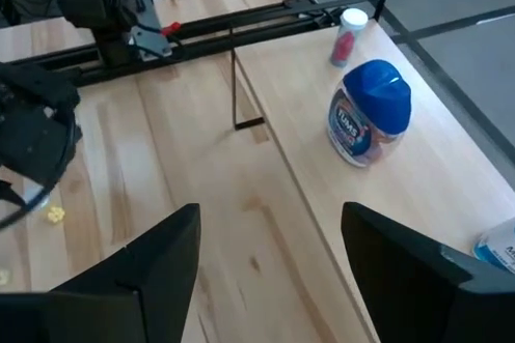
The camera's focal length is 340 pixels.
- Please find the distance between the blue round-bodied bottle at <367, 111> and the gripper's fingertips. (in centimetres)
- ~19.3 centimetres.
